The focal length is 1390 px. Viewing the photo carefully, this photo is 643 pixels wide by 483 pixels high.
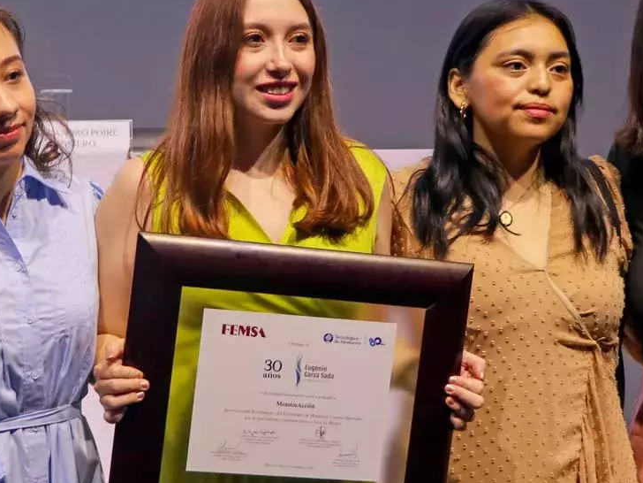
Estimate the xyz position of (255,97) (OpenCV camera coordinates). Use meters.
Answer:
(-0.11, -0.23, 2.27)

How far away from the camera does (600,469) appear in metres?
2.45

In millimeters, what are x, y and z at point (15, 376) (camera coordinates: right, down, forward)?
(-494, 218, 2204)

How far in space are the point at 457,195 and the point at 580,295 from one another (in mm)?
271

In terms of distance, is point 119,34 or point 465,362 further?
point 119,34

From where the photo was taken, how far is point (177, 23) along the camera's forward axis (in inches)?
202

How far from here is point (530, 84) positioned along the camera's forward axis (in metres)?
2.44

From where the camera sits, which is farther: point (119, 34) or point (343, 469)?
point (119, 34)

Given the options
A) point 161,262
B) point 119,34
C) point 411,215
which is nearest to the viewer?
point 161,262

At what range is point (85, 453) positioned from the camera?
7.51 feet

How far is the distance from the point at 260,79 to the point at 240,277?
0.36 m

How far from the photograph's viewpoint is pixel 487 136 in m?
2.55

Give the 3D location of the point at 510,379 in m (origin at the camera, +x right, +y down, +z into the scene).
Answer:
(0.32, 0.23, 2.39)

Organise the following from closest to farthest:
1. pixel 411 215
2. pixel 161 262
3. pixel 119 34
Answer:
pixel 161 262 → pixel 411 215 → pixel 119 34

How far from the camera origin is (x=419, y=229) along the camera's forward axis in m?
2.45

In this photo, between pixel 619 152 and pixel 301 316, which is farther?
pixel 619 152

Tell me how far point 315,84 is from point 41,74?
9.56 ft

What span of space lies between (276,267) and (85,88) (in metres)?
3.16

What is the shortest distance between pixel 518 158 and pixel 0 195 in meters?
0.93

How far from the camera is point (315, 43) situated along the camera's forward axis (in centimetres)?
235

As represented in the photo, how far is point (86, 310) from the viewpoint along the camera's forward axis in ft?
7.53

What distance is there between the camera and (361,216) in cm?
232

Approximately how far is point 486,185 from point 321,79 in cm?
36
